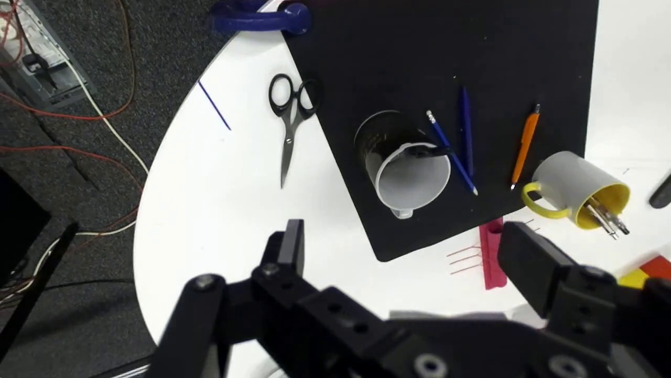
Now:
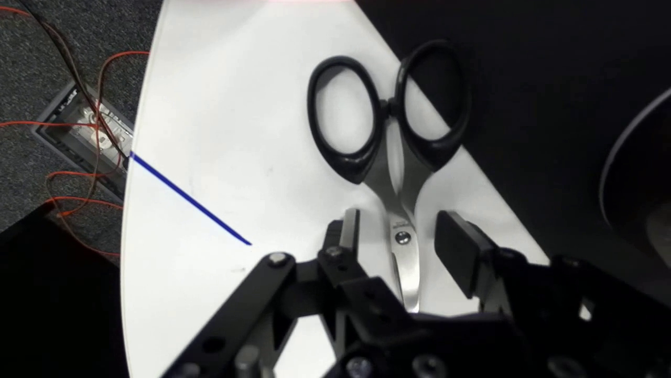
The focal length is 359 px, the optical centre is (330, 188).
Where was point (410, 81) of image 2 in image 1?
[304, 88]
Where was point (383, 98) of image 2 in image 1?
[294, 90]
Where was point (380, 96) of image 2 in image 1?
[294, 89]
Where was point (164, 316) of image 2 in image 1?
[179, 154]
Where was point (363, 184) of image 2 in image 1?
[280, 117]
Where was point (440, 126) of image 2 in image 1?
[310, 105]
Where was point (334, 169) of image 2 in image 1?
[272, 109]
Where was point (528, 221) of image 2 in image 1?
[331, 146]
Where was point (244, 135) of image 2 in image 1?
[243, 88]
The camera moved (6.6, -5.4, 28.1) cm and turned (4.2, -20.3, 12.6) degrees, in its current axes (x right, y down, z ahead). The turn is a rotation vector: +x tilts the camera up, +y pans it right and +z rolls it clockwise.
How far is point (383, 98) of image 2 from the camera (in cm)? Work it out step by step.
Match in image 1: (294, 90)
Lens distortion: small
Without the rotation = (294, 90) rotated by (-4.2, 20.3, -12.6) degrees = (404, 112)
Parallax in x = 404 - 383 = 21 px
Pixels from centre = 404 - 330 = 74 px
Depth = (focal length × move right - pixels from centre × move ahead) / parallax = (359 × 6.6 - 74 × 28.1) / 21 = (2369.4 - 2079.4) / 21 = 290 / 21 = 13.8 cm
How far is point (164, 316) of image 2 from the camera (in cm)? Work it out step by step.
Match in image 1: (179, 154)
Lens distortion: small
Without the rotation = (179, 154) rotated by (-4.2, 20.3, -12.6) degrees = (313, 200)
Parallax in x = 313 - 164 = 149 px
Pixels from centre = 313 - 330 = -17 px
Depth = (focal length × move right - pixels from centre × move ahead) / parallax = (359 × 6.6 - (-17) × 28.1) / 149 = (2369.4 - (-477.7)) / 149 = 2847.1 / 149 = 19.1 cm
